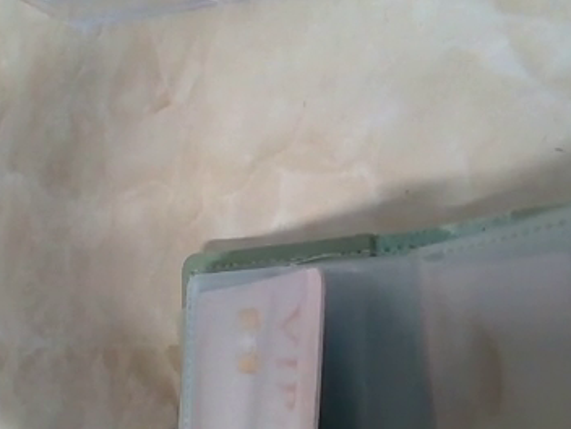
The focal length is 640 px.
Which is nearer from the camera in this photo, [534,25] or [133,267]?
[534,25]

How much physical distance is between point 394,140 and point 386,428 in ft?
0.168

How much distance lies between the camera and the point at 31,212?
9.60 inches

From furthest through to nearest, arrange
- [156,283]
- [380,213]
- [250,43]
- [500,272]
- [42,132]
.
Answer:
[42,132] → [156,283] → [250,43] → [380,213] → [500,272]

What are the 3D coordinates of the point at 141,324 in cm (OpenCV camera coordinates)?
(-4.0, 3.1, 17.8)

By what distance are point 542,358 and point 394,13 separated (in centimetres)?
6.9

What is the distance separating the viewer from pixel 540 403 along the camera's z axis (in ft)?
0.278

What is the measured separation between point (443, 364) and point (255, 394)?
0.035m

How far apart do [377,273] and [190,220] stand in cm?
6.8

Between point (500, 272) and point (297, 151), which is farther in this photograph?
point (297, 151)

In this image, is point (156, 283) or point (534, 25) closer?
point (534, 25)

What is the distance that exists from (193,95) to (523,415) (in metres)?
0.116

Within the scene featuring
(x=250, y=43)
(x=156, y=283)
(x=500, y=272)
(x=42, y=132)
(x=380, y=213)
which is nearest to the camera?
(x=500, y=272)

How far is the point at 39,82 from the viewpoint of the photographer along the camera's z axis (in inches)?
9.75

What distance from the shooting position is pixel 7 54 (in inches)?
10.90

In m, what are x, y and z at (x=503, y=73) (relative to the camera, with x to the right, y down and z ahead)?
(0.035, -0.022, 0.104)

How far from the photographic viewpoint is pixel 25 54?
0.261m

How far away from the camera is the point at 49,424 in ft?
0.716

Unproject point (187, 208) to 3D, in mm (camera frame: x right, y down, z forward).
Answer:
(-25, -1, 166)

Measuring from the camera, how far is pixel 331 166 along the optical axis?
5.11 inches

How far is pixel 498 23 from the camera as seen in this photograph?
0.346 ft

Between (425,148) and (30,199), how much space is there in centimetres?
18.0

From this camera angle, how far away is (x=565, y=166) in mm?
94
